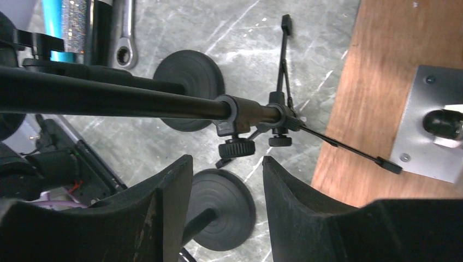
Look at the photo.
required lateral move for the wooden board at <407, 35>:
Right
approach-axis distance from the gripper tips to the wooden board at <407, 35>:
13 cm
